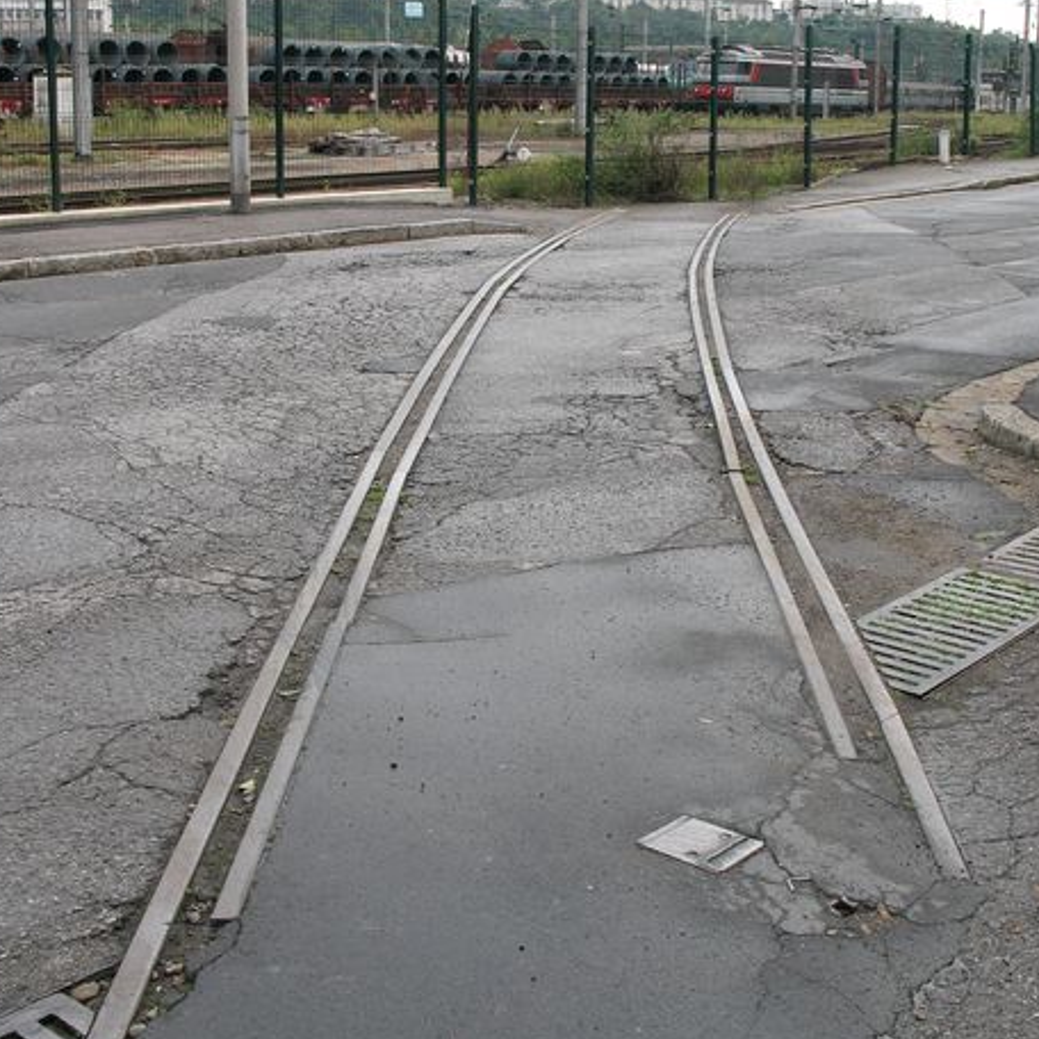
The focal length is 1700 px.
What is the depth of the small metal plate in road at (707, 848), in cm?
460.2
